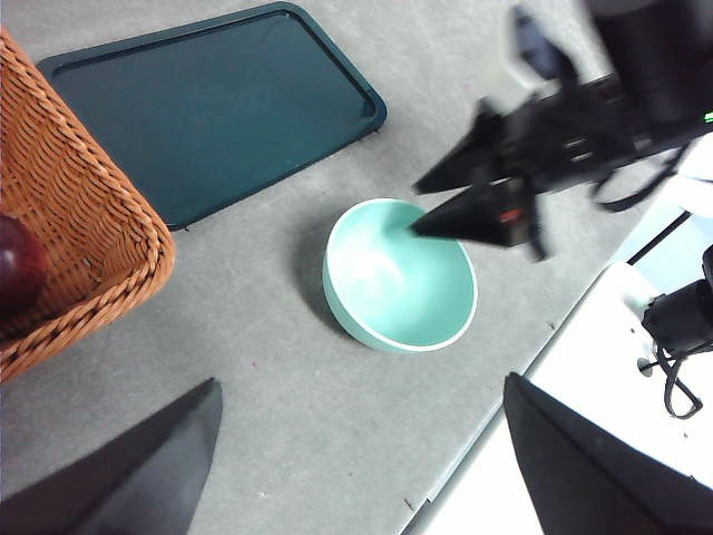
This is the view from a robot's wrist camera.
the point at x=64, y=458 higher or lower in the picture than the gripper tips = Lower.
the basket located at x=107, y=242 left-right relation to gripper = Left.
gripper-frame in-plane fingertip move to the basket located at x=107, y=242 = Left: 15.8 cm, then down: 2.3 cm.
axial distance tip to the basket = 19.0 cm.
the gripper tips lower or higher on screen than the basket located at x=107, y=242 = Lower.
